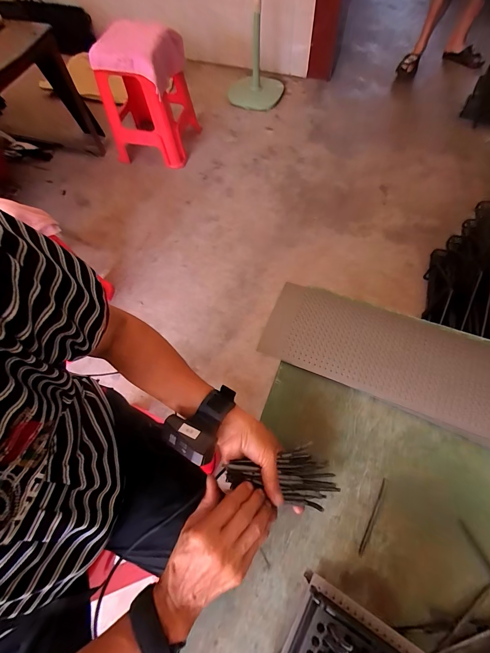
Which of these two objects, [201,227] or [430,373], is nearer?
[430,373]

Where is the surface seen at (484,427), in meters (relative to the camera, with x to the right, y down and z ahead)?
(0.336, 0.142, 0.427)

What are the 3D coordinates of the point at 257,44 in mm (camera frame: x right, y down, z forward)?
(63, -1398, 1511)

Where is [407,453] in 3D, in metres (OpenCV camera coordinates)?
(0.230, 0.180, 0.432)

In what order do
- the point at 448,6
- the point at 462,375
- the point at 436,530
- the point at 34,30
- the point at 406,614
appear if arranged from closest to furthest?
the point at 406,614 < the point at 436,530 < the point at 462,375 < the point at 34,30 < the point at 448,6

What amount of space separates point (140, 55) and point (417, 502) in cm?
155.9

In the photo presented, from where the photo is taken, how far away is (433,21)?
187.1 cm

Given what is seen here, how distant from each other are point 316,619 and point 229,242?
4.035ft

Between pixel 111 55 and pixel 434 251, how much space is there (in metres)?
1.444

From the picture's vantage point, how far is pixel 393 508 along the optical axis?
1.324ft

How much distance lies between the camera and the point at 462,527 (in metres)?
0.392

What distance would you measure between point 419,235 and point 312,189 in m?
0.526

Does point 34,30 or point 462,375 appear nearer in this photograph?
point 462,375

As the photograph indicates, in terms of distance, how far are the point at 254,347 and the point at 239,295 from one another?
0.739 ft

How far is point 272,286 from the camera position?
1.221 metres

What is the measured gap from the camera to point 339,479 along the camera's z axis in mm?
419

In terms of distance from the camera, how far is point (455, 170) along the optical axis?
4.794 feet

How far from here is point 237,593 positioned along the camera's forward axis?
0.365m

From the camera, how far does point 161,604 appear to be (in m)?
0.296

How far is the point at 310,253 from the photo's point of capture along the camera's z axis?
4.235 feet

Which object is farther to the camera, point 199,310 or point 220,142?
point 220,142

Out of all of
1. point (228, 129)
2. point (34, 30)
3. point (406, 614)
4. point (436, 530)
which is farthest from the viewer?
point (228, 129)

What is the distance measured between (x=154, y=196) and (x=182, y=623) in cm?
145.3
